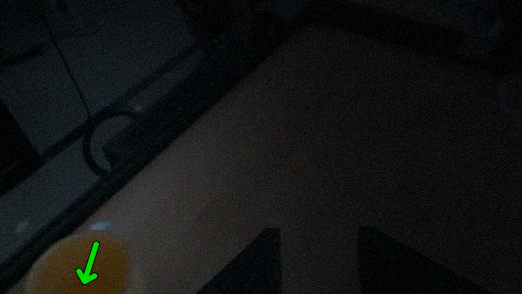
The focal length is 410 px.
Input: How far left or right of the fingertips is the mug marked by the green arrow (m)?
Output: left 0.18
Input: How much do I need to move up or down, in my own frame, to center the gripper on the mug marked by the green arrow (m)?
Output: down 0.16
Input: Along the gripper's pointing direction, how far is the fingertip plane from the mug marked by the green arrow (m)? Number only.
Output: 0.21
